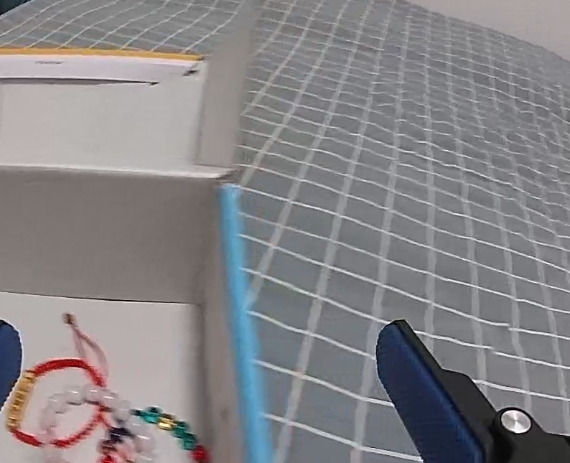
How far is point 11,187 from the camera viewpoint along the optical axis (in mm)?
218

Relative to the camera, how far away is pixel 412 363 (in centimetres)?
9.8

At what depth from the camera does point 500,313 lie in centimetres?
38.9

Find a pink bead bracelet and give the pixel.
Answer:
[91,443]

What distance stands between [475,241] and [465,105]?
1.219ft

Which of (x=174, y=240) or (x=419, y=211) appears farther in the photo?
(x=419, y=211)

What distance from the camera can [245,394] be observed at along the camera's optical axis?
164 mm

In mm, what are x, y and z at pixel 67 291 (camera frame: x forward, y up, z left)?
(289, -45, 155)

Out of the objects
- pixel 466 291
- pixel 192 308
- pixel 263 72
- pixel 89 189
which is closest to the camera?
pixel 89 189

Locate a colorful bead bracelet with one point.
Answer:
(177, 461)

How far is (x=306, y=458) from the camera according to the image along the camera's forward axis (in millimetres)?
256

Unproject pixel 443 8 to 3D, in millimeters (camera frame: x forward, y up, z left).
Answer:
(993, 559, -434)

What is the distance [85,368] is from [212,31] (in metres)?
0.673

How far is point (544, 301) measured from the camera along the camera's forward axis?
41.5cm

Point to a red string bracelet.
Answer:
(55, 400)

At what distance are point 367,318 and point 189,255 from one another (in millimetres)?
157

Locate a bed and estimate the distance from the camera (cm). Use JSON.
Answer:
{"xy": [443, 167], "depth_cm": 56.6}

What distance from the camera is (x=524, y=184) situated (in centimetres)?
59.1

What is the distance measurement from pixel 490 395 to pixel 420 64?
67.6 cm

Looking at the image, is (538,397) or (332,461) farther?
(538,397)

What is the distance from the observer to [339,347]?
0.323 meters
